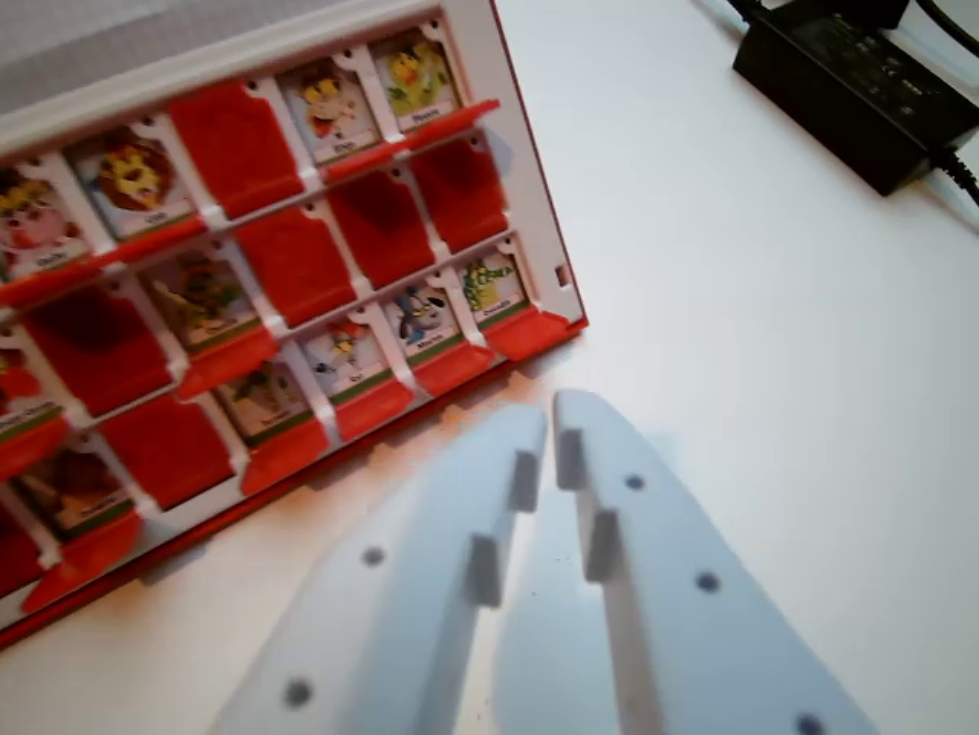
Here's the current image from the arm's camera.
Which half of the frame is the worse place to drop a tool that must not touch the Monkey card at 124,169, right or left?

left

If this photo were flipped top-to-bottom, would the Monkey card at 124,169 appear to the right or left of the black power adapter at 895,123?

left

Imagine walking toward the camera from a point far beyond both objects along its line of sight. Which would you reach second, the Monkey card at 124,169 or the black power adapter at 895,123?

the Monkey card

